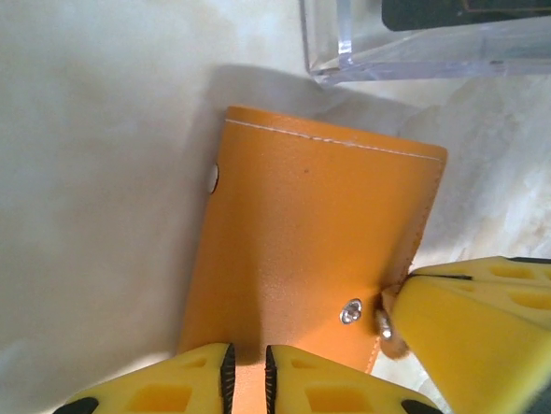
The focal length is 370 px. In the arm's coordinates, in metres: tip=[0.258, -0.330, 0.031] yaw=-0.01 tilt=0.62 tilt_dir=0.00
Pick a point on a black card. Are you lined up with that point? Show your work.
Black card: at (408, 16)
Spot straight below the gripper: (247, 359)
Error right in the picture ≈ 0.045 m
Error up in the picture ≈ 0.079 m
Picture right, in the arm's axes = (cos(yaw), sin(yaw)) = (cos(-0.01), sin(-0.01)) = (1.000, -0.010)
Picture up, in the arm's axes = (-sin(yaw), cos(yaw)) = (0.010, 1.000)
Move = error right × picture right + error up × picture up = 0.045 × (1.000, -0.010) + 0.079 × (0.010, 1.000) = (0.046, 0.079) m
Goal = tip + move = (0.258, -0.330) + (0.046, 0.079) = (0.304, -0.251) m
Length of the move = √(0.046² + 0.079²) = 0.091 m
Lined up (within 0.02 m)? 0.091 ≥ 0.02, so no
